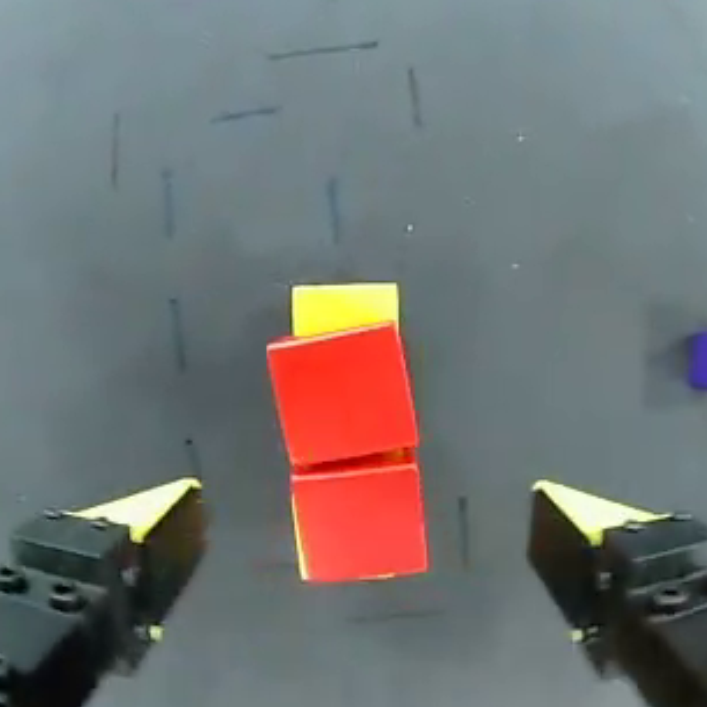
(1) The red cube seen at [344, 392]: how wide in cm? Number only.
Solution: 3.0
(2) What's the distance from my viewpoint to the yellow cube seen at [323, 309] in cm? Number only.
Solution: 14.0
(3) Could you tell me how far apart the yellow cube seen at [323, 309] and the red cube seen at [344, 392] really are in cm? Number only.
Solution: 3.7
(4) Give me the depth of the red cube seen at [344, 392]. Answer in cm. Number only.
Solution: 11.0
